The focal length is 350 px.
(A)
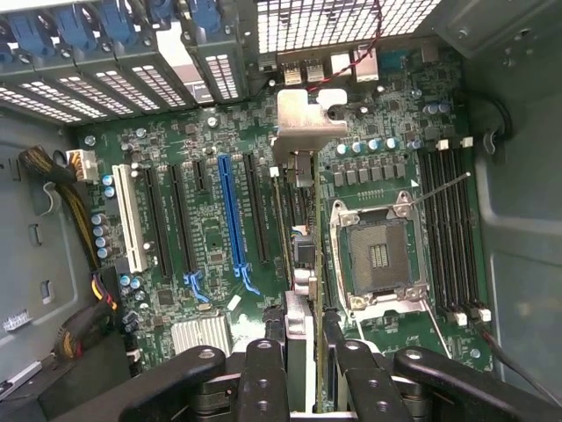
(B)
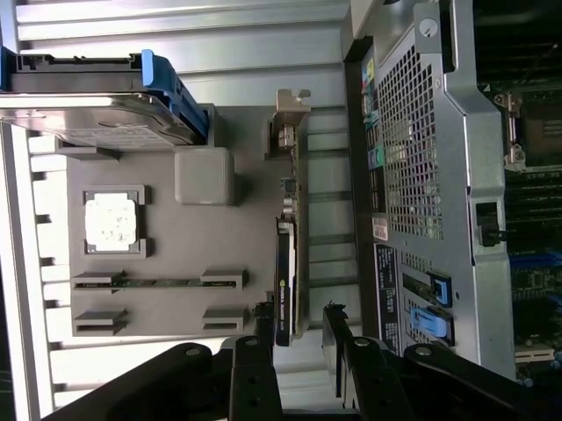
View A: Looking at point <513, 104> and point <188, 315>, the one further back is point <188, 315>.
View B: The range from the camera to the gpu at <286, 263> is 0.241 metres.
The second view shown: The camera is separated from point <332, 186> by 0.321 metres.
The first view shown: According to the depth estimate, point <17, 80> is 0.178 metres from the camera.
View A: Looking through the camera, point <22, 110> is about 0.219 metres away.
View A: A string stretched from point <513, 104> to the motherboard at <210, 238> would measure 0.246 metres.
